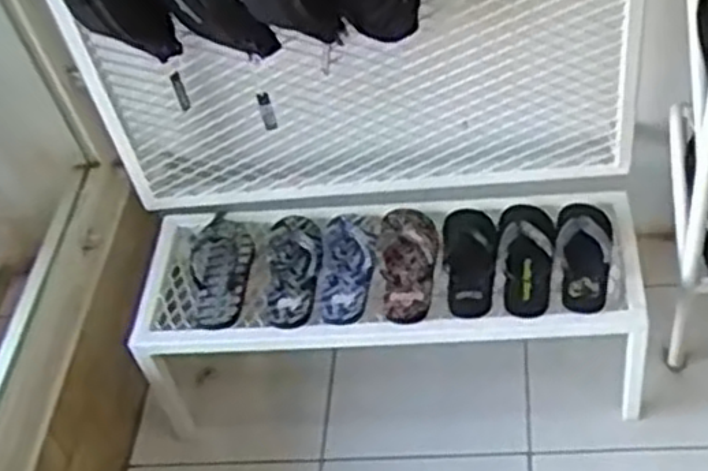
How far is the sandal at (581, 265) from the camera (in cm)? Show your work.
Opposite edges: (583, 203), (583, 314)
Actual size ≈ 19.7 cm
Size in pixels = 314 − 203 = 111 px
Focal length ≈ 910 px
Distance = focal length × actual size / size in pixels = 910 × 19.7 / 111 = 161.5 cm
